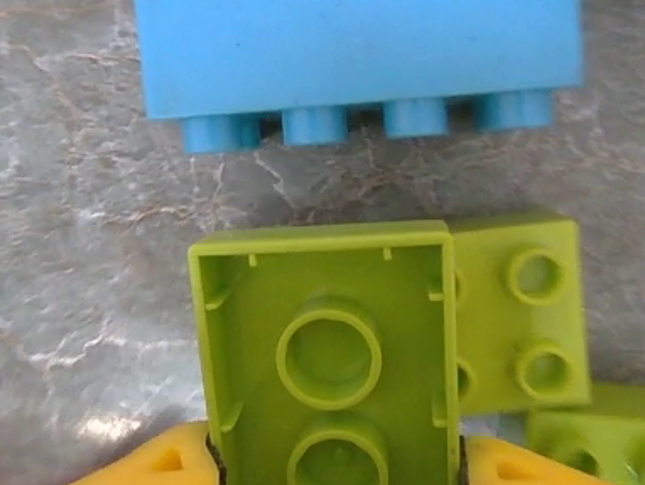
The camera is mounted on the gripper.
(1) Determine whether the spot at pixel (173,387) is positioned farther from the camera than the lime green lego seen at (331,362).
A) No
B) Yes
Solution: B
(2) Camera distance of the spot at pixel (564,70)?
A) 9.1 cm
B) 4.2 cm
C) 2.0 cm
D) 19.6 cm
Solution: A
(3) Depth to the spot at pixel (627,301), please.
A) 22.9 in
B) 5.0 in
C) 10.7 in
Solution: B
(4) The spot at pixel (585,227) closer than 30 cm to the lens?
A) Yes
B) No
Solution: A
